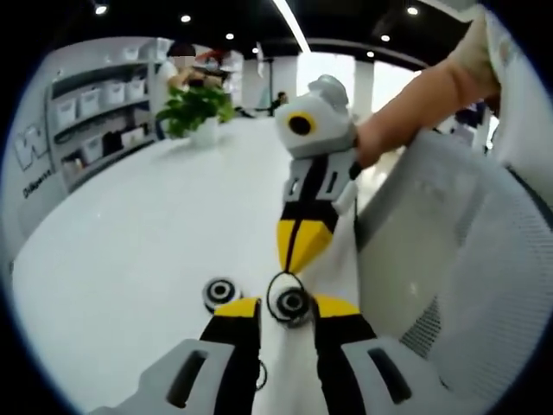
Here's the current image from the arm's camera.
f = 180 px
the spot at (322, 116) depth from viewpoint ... 14.9 cm
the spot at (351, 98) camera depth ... 387.7 cm
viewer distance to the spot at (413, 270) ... 17.5 cm
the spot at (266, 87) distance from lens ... 174.4 cm
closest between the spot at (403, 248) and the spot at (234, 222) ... the spot at (403, 248)
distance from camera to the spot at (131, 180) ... 47.8 cm
